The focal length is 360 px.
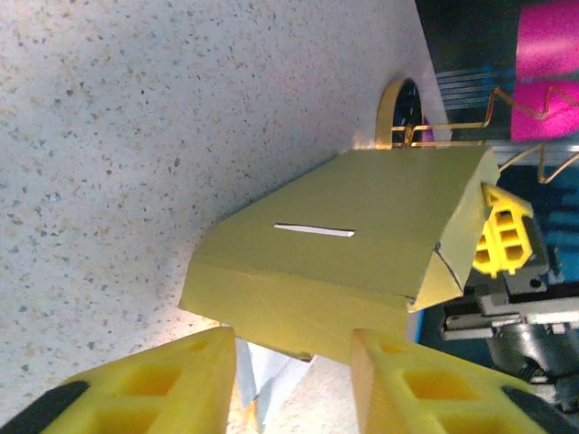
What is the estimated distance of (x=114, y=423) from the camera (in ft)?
0.20

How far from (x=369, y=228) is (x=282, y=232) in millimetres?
51

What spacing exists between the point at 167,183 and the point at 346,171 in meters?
0.15

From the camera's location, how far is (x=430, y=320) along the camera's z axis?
2.686 ft

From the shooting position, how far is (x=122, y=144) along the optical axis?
177 mm

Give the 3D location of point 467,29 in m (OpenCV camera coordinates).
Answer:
(0.282, -0.297, 0.561)

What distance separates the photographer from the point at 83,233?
166mm

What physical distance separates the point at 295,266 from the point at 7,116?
136 millimetres

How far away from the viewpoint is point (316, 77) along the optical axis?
32.2 centimetres

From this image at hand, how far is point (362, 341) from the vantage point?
8.2cm

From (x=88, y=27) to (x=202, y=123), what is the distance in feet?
0.25

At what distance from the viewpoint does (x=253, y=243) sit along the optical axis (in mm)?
207

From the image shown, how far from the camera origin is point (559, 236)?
74.9 cm

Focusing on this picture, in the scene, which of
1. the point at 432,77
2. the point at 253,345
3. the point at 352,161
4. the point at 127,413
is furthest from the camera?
the point at 432,77

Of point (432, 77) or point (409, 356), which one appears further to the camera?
point (432, 77)

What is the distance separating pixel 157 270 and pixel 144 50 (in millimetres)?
118

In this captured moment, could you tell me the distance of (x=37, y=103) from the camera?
14.5 cm

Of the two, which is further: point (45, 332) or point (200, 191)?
point (200, 191)

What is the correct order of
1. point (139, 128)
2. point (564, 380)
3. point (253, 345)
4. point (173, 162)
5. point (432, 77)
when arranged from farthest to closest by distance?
point (432, 77) > point (253, 345) > point (564, 380) > point (173, 162) > point (139, 128)

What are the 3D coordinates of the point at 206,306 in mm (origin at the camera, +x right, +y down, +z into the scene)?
(-47, 51, 202)

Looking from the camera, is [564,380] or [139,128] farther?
[564,380]

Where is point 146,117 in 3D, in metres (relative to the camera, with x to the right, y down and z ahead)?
(-0.075, -0.052, 0.187)

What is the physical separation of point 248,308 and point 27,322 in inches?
3.82
